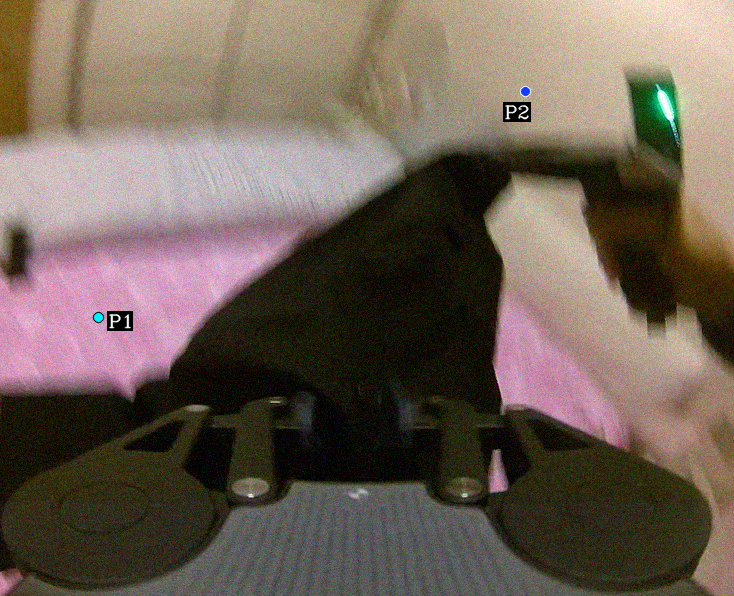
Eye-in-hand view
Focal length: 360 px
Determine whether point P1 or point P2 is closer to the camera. point P1
